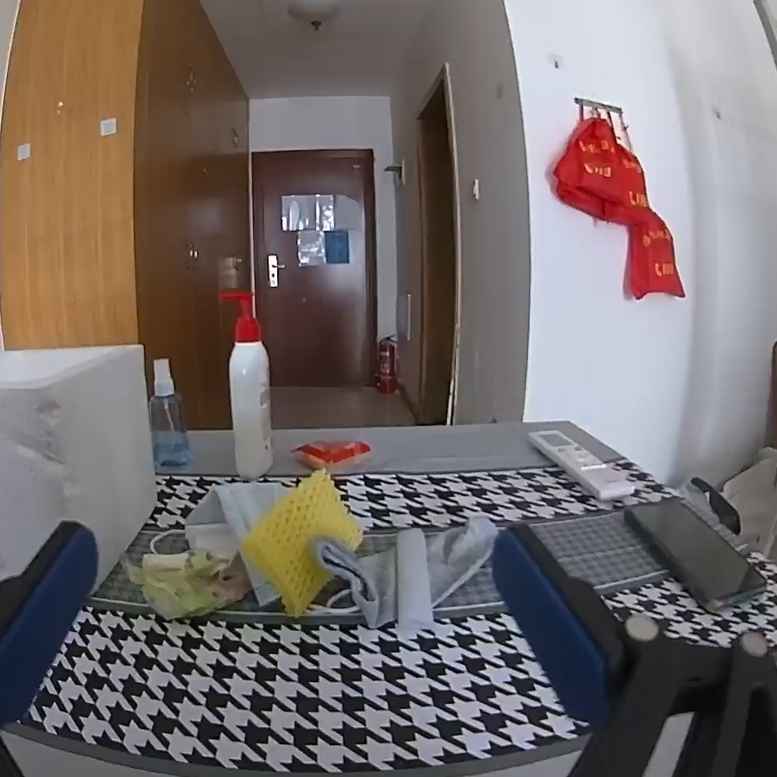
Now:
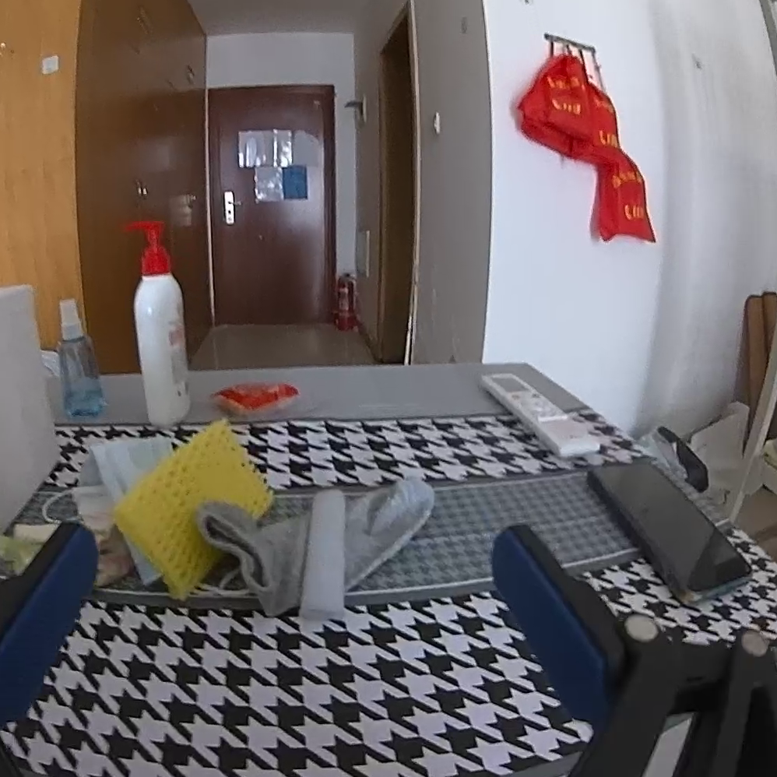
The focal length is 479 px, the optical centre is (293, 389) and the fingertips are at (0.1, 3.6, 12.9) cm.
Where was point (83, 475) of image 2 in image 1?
[194, 516]
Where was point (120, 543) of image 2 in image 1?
[240, 571]
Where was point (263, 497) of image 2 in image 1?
[356, 535]
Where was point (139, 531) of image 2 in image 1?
[267, 558]
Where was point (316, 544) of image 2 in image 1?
[404, 572]
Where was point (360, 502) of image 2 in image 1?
[436, 539]
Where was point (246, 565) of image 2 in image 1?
[355, 586]
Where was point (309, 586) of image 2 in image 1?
[403, 604]
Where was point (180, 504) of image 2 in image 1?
[296, 537]
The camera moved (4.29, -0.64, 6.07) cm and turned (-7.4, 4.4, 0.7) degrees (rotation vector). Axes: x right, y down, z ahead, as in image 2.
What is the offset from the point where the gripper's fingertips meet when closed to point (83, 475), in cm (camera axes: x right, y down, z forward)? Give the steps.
In image 1: (194, 516)
Lens distortion: too large to triangulate
Depth ≈ 31.8 cm
Right of the camera ≈ -15.2 cm
Down from the camera ≈ 6.2 cm
From the fingertips = (right, down, depth) − fingertips = (-15.2, 6.2, 31.8) − (0.1, 3.6, 12.9) = (-15.3, 2.6, 18.9) cm
Would the fingertips close on that exact spot? no
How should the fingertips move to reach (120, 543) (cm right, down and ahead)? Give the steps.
In image 1: (240, 571)
Lens distortion: too large to triangulate
Depth ≈ 25.6 cm
Right of the camera ≈ -10.1 cm
Down from the camera ≈ 9.0 cm
From the fingertips = (right, down, depth) − fingertips = (-10.1, 9.0, 25.6) − (0.1, 3.6, 12.9) = (-10.2, 5.4, 12.7) cm
Would the fingertips close on that exact spot? no
